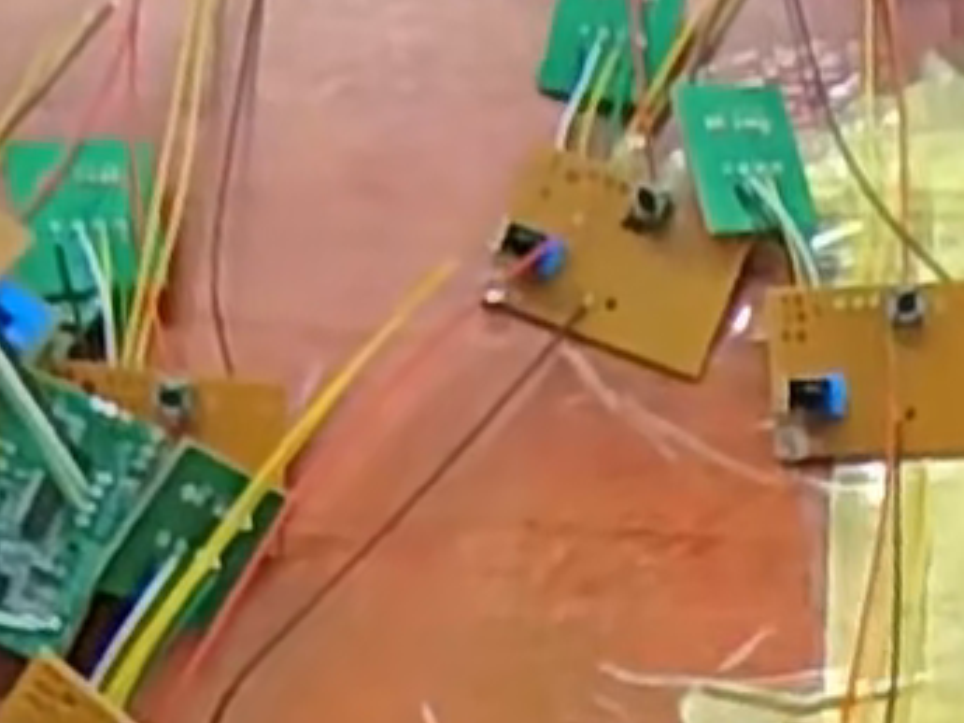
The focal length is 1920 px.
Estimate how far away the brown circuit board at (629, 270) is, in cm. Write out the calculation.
Endpoints: (505, 215), (730, 304)
True size ≈ 4.4 cm
Size in pixels = √((730 − 505)² + (304 − 215)²) = 242 px
Depth = focal length × true size ÷ size in pixels = 1920 × 4.4 ÷ 242 = 34.9 cm
